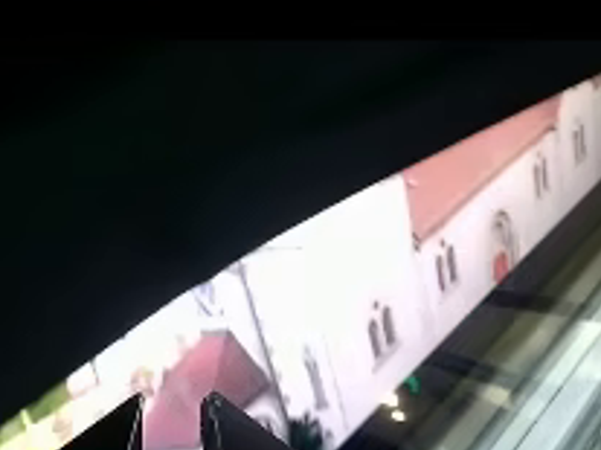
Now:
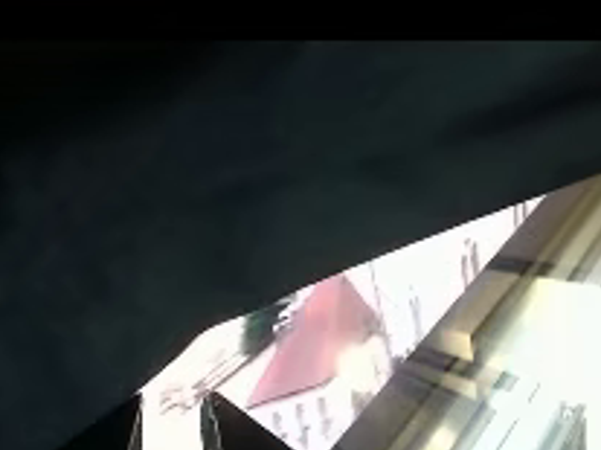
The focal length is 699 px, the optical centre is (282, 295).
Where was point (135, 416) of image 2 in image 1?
on the gripper
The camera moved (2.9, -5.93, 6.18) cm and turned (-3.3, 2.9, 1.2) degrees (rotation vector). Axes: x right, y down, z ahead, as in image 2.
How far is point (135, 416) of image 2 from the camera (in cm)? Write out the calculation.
Match in image 1: it moves with the camera, so can't triangulate
Estimated depth ~ 14.5 cm
